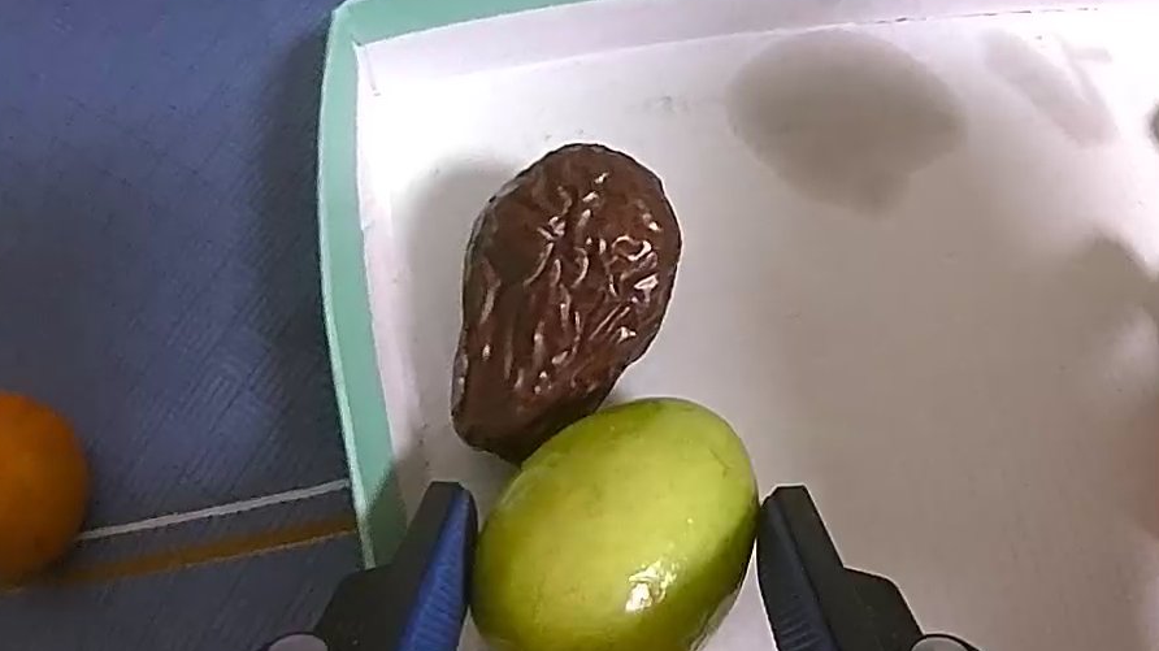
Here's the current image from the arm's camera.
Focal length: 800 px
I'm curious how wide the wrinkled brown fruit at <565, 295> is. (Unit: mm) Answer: 34
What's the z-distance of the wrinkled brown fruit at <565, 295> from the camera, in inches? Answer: 5.1
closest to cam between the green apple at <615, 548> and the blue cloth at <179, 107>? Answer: green apple
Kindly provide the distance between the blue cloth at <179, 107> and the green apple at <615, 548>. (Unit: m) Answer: 0.148
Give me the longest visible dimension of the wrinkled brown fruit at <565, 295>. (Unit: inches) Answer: 2.2
